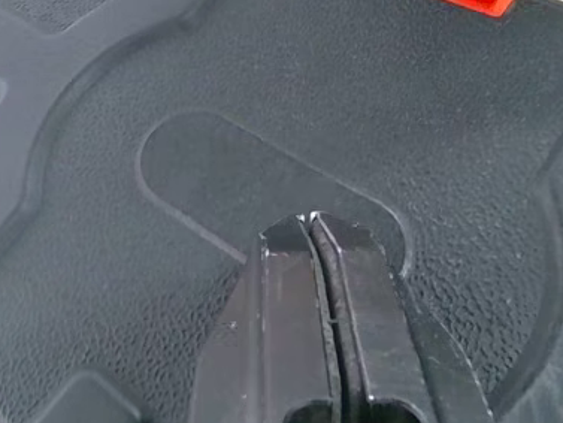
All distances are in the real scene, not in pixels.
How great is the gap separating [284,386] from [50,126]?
0.097 m

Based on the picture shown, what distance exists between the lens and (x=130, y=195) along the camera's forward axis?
0.123 metres

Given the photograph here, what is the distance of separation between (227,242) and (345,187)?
26mm

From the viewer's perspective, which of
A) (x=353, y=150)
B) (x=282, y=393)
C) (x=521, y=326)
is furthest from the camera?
(x=353, y=150)

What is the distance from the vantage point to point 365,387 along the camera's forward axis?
0.060 m

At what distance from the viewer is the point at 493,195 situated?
11.3 cm

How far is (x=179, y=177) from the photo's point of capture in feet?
0.405

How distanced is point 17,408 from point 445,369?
0.078 meters

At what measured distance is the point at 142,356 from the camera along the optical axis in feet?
0.349

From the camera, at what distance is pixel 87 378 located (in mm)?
106

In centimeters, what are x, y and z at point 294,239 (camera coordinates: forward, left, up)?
(8.0, -0.2, -0.4)

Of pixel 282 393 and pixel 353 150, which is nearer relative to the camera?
pixel 282 393

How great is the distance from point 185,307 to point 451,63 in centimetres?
7.6

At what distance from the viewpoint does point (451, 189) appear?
0.114 metres

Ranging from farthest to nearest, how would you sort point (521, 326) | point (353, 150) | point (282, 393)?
point (353, 150) → point (521, 326) → point (282, 393)

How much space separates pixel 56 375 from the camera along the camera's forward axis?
0.353ft

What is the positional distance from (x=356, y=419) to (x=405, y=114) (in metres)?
0.076

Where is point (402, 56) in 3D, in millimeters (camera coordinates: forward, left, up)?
(130, -26, 34)

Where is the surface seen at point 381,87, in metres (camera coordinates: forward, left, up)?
(0.126, -0.021, 0.026)

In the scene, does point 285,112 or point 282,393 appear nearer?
point 282,393

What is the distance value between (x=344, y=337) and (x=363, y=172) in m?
0.057

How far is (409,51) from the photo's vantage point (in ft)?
0.427

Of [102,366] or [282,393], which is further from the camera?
[102,366]
